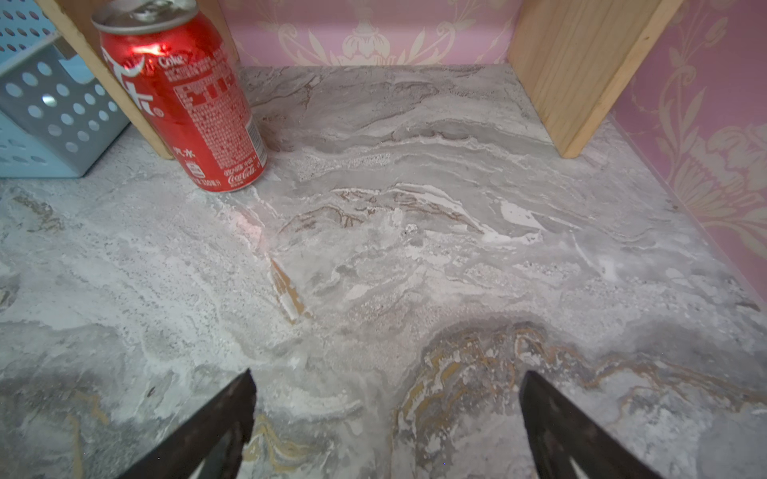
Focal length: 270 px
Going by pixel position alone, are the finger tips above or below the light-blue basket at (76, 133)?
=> below
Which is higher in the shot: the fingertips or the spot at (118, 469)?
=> the fingertips
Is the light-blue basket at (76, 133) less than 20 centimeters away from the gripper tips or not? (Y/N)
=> N
